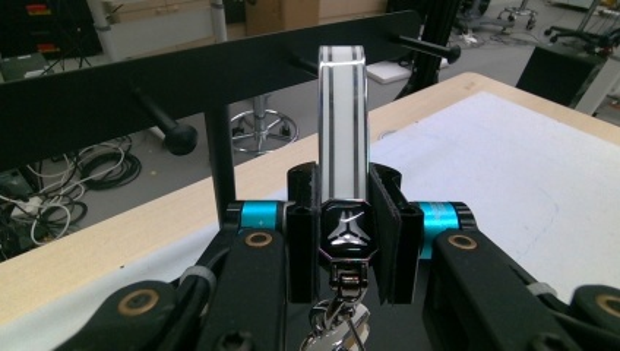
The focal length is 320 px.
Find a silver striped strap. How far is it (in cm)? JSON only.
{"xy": [342, 110], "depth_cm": 10.3}
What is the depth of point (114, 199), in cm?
127.1
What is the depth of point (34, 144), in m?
0.096
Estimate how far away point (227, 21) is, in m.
2.161
